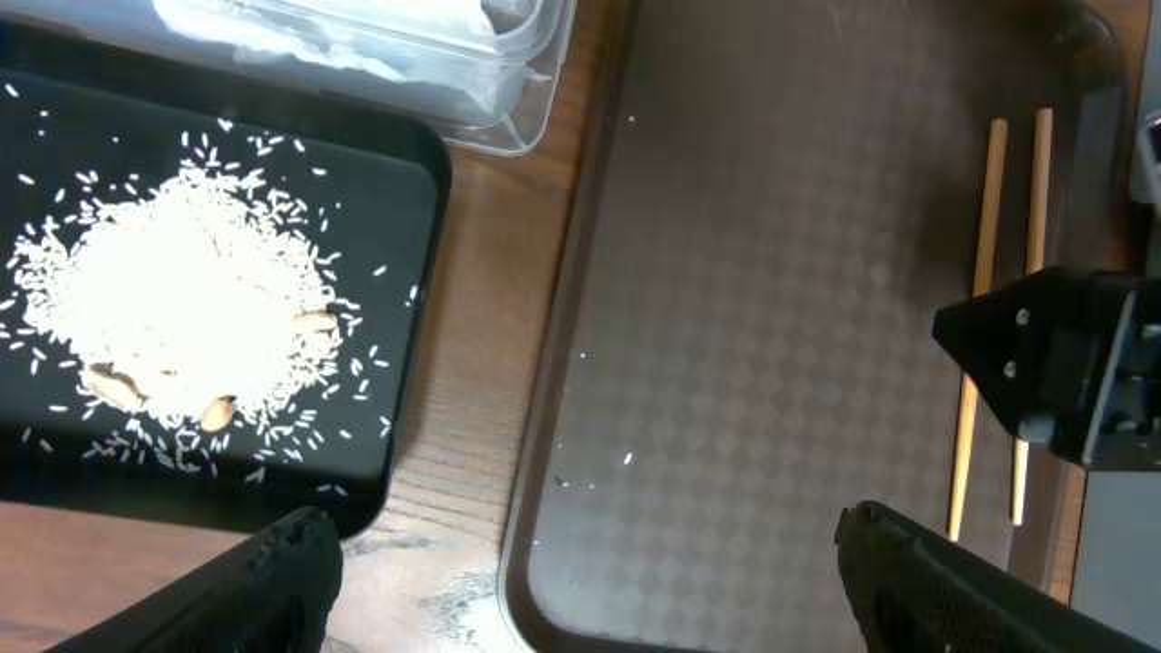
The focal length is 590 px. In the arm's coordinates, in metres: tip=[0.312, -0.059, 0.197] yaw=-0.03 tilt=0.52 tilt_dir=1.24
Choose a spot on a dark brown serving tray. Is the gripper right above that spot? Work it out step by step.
Dark brown serving tray: pixel (748, 389)
Spot straight below the gripper: (514, 410)
Error right in the image: about 0.124 m
Error up in the image: about 0.011 m
Image right, in the arm's axes = (cos(yaw), sin(yaw)) = (cos(-0.03), sin(-0.03)) = (1.000, -0.030)
Image up, in the arm's axes = (-sin(yaw), cos(yaw)) = (0.030, 1.000)
Move = error right * image right + error up * image up = 0.124 * (1.000, -0.030) + 0.011 * (0.030, 1.000) = (0.124, 0.007) m
Goal = tip + move = (0.312, -0.059) + (0.124, 0.007) = (0.436, -0.052) m
Length of the move = sqrt(0.124^2 + 0.007^2) = 0.124 m
Lined up (within 0.02 m)? 0.124 >= 0.02, so no
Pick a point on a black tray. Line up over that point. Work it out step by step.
Black tray: pixel (111, 91)
Spot straight below the gripper: (514, 410)
Error right in the image: about -0.189 m
Error up in the image: about 0.147 m
Image right, in the arm's axes = (cos(yaw), sin(yaw)) = (cos(-0.03), sin(-0.03)) = (1.000, -0.030)
Image up, in the arm's axes = (-sin(yaw), cos(yaw)) = (0.030, 1.000)
Move = error right * image right + error up * image up = -0.189 * (1.000, -0.030) + 0.147 * (0.030, 1.000) = (-0.185, 0.153) m
Goal = tip + move = (0.312, -0.059) + (-0.185, 0.153) = (0.127, 0.094) m
Length of the move = sqrt((-0.185)^2 + 0.153^2) = 0.240 m
Lined up to begin with (within 0.02 m)? 0.240 >= 0.02, so no
